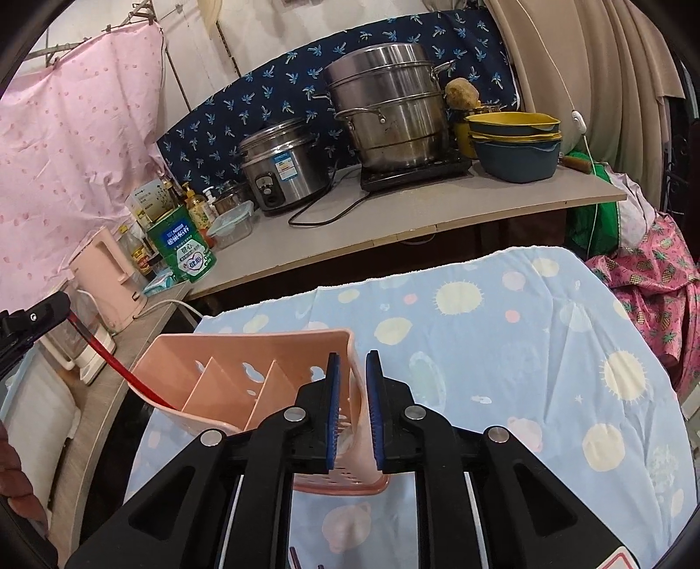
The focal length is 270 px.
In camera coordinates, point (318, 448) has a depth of 6.5 centimeters.
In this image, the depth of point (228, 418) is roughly 19.1 centimeters.
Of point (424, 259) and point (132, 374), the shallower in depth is point (132, 374).
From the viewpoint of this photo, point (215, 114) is 78.0 centimeters away.
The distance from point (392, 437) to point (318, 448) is 2.1 centimeters.
